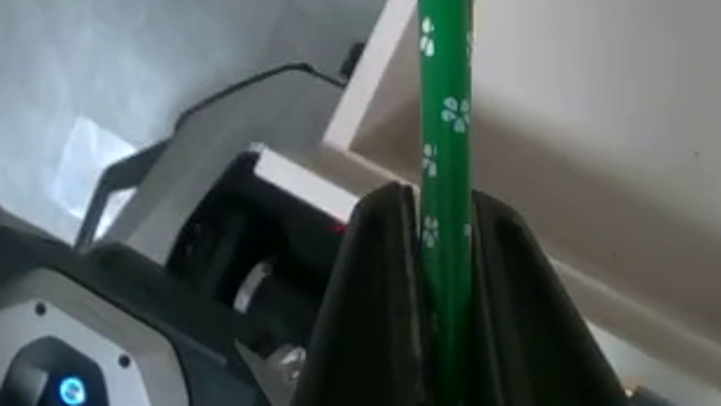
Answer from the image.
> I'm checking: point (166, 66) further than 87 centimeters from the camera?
Yes.
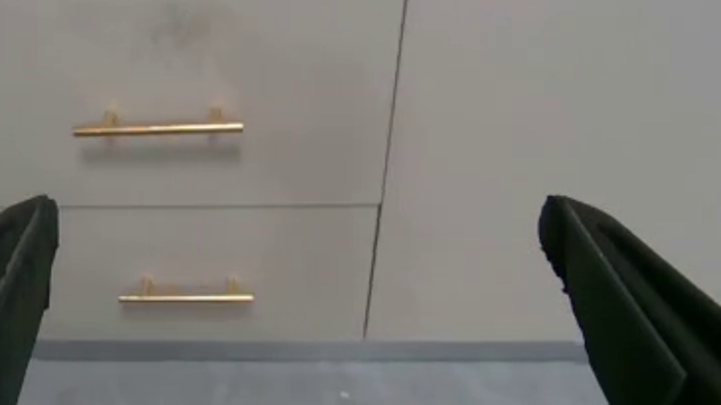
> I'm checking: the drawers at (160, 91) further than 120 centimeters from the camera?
No.
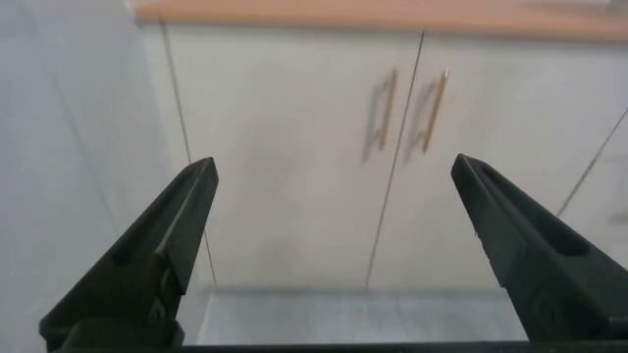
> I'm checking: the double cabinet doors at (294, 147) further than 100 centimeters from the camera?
No.
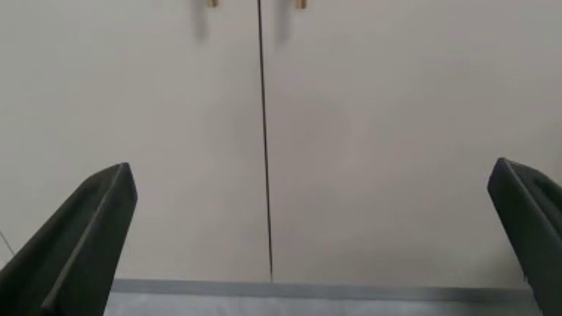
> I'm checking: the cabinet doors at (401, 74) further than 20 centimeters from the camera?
Yes.
